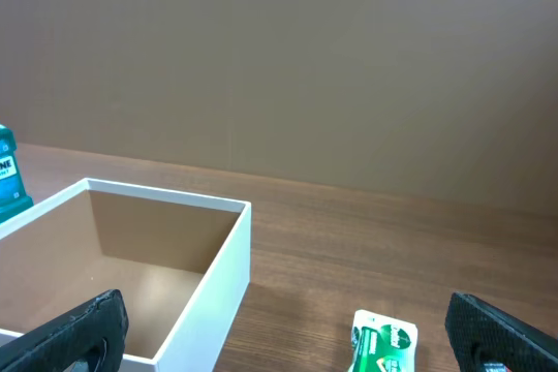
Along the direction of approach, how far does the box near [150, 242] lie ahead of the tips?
24.4 cm
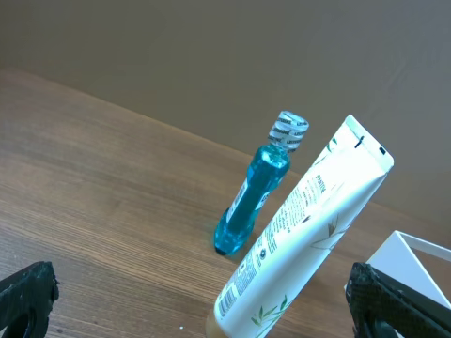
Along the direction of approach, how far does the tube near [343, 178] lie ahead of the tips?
8.5 cm
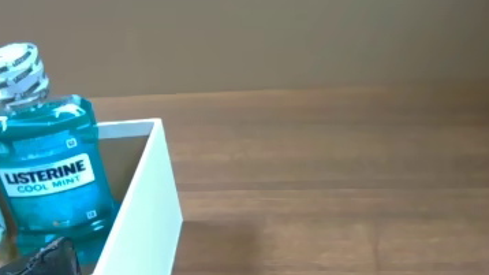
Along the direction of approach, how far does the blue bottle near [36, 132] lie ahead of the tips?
17.8 cm
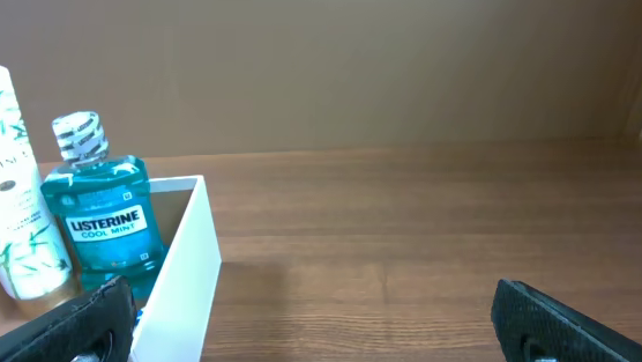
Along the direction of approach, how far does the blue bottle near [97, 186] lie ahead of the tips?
17.8 cm
